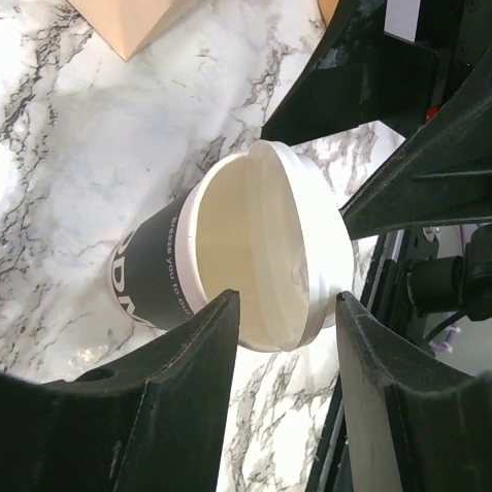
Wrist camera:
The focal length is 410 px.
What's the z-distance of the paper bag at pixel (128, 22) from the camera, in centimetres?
24.0 centimetres
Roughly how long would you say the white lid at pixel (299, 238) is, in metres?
0.072 metres
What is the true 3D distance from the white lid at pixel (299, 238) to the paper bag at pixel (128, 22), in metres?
0.194 metres
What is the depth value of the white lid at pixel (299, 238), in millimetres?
143 millimetres
